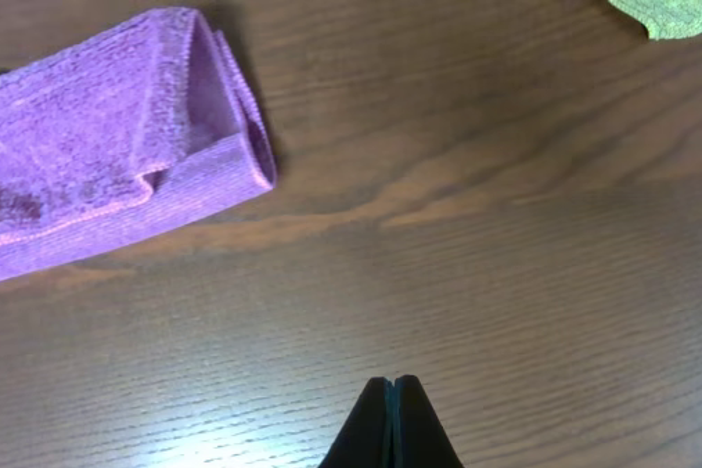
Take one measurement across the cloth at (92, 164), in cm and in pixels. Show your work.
True size ≈ 9.7 cm
Endpoints: (55, 55), (120, 245)
Size in pixels = sqrt((120 - 55)^2 + (245 - 55)^2) = 201 px
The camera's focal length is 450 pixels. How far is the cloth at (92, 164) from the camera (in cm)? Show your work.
Distance = focal length * true size / size in pixels = 450 * 9.7 / 201 = 21.7 cm
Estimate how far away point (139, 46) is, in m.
0.217
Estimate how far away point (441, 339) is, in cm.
25.3
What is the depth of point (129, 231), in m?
0.237
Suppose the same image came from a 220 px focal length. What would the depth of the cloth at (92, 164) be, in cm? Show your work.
Distance = focal length * true size / size in pixels = 220 * 9.7 / 201 = 10.6 cm
